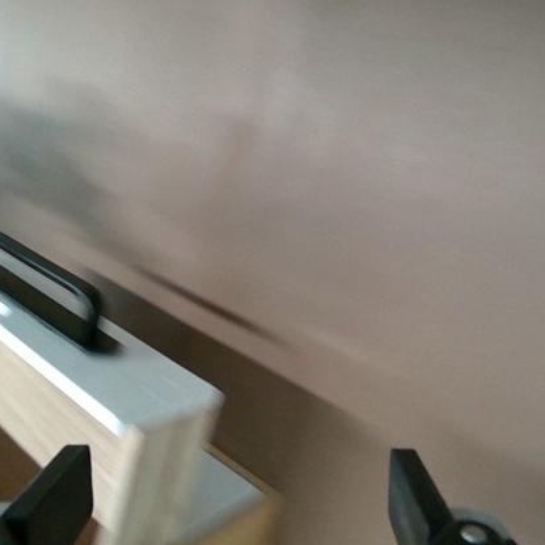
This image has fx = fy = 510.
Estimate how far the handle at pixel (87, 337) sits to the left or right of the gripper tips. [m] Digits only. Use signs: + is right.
-0.115
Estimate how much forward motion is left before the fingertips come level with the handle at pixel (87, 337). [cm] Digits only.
17.5
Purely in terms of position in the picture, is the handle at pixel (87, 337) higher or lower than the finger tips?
higher
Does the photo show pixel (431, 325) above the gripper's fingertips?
yes
